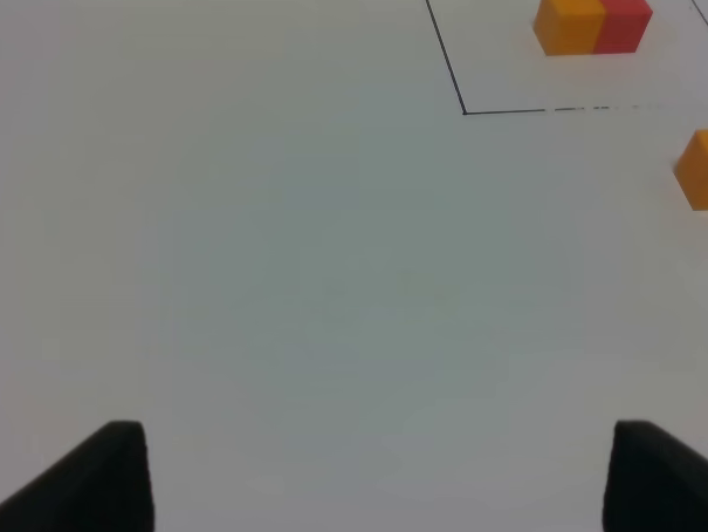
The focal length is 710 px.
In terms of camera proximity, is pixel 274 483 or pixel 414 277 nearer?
pixel 274 483

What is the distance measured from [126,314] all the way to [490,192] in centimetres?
23.9

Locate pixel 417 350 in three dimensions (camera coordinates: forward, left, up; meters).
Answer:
(0.382, -0.034, -0.046)

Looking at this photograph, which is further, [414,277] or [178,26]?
[178,26]

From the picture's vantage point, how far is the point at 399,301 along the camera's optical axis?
40.3cm

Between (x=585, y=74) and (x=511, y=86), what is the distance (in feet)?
0.210

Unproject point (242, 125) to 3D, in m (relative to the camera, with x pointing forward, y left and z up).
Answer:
(0.493, 0.077, 0.097)

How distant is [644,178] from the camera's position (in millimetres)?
485

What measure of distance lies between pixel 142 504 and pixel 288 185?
1.146 feet

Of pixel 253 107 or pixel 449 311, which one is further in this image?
pixel 253 107

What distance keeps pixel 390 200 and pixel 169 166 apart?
0.145 metres

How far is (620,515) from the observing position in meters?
0.110

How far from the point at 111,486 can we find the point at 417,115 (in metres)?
0.437

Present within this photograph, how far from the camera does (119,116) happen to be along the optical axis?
491 mm

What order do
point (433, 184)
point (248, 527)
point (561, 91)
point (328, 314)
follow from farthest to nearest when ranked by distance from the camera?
point (561, 91), point (433, 184), point (328, 314), point (248, 527)

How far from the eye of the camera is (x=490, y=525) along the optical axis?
0.323 metres

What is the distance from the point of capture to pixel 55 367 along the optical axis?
0.362 metres

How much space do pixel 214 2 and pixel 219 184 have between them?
20.7 centimetres

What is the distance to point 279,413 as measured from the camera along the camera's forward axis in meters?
0.353

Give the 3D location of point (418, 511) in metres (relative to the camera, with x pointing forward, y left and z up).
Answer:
(0.325, -0.029, -0.112)

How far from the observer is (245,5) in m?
0.586

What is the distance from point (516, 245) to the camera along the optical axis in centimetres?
43.7

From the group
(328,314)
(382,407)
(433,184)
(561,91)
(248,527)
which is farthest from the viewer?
(561,91)
